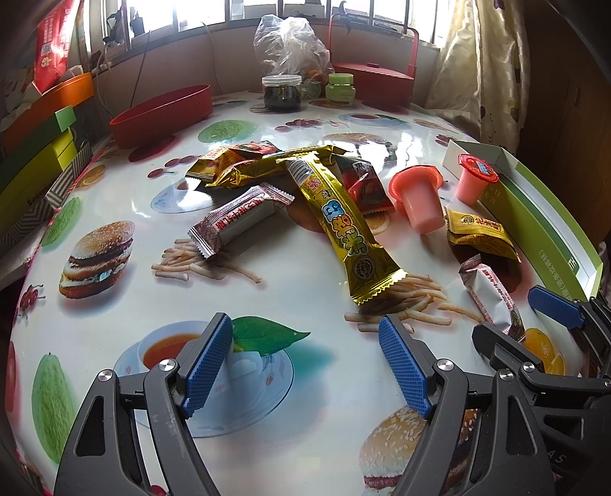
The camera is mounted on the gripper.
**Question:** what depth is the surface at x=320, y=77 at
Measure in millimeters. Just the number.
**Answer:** 396

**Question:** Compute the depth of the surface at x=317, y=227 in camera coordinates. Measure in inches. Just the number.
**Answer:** 6.6

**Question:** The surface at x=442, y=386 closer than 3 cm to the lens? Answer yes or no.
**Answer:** no

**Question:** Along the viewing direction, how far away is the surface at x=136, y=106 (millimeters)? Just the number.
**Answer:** 345

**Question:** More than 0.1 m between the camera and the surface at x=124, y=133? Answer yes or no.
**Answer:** yes

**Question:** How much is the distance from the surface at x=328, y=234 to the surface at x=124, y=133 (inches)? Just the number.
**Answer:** 15.4

